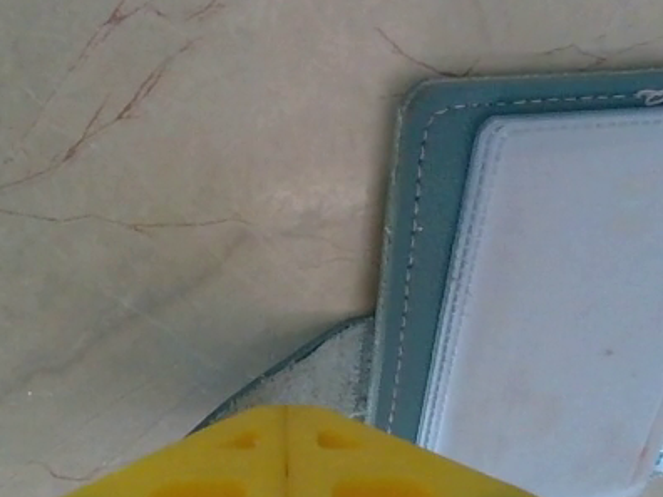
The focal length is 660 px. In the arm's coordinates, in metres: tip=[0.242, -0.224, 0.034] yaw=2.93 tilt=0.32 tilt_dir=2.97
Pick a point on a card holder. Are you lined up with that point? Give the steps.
Card holder: pixel (558, 292)
Where the gripper would land: (251, 361)
Offset right in the picture ≈ 0.050 m
Offset up in the picture ≈ 0.010 m
Picture right, in the arm's axes = (cos(yaw), sin(yaw)) = (cos(2.93), sin(2.93)) = (-0.978, 0.210)
Picture up, in the arm's axes = (-sin(yaw), cos(yaw)) = (-0.210, -0.978)
Move = offset right * picture right + offset up * picture up = 0.050 * (-0.978, 0.210) + 0.010 * (-0.210, -0.978) = (-0.051, 0.001) m
Target = tip + move = (0.242, -0.224) + (-0.051, 0.001) = (0.191, -0.223) m
Length of the move = sqrt((-0.051)^2 + 0.001^2) = 0.051 m
Lined up (within 0.02 m)? 0.051 >= 0.02, so no
